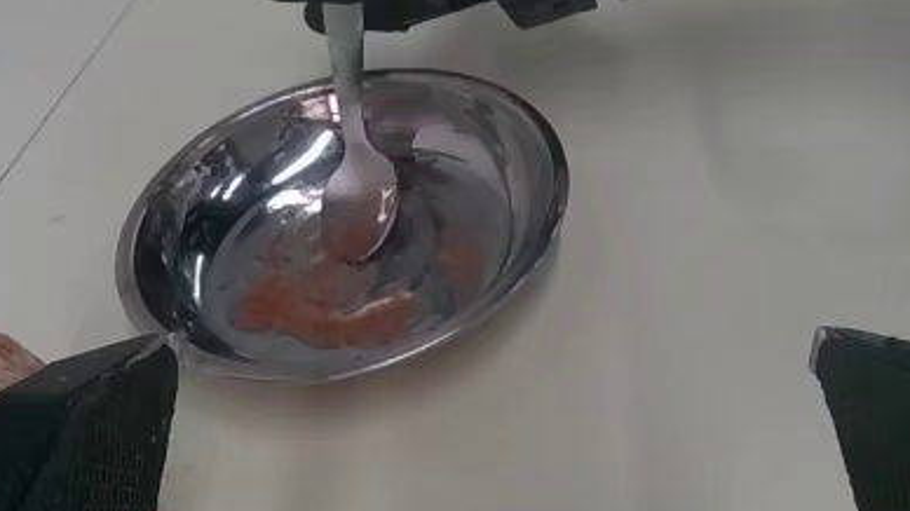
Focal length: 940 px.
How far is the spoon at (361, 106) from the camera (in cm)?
28.8
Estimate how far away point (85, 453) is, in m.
0.075
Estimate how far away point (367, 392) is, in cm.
25.5
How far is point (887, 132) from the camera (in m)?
0.287
